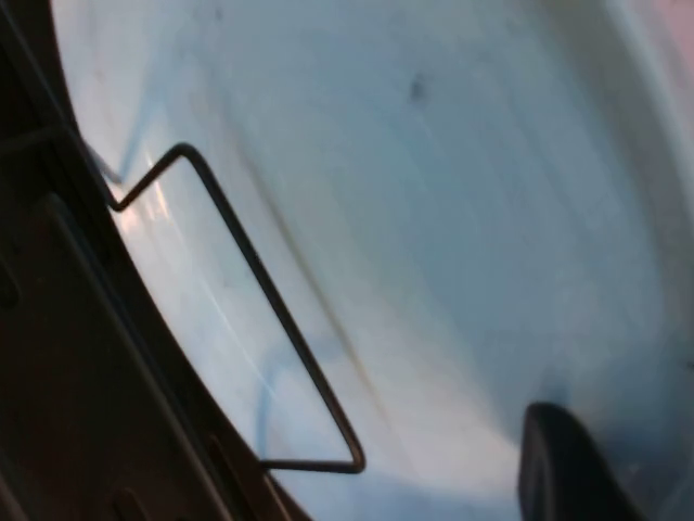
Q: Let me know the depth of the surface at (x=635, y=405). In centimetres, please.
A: Approximately 11.0 cm.
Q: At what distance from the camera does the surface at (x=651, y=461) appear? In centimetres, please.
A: The camera is 10.9 cm from the surface at (x=651, y=461).
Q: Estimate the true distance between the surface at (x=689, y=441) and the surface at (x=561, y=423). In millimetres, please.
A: The distance is about 19 mm.
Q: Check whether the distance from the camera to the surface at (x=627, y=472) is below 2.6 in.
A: no
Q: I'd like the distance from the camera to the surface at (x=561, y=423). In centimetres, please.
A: It's about 10.3 cm away.
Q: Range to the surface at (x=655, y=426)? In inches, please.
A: Its depth is about 4.2 in.
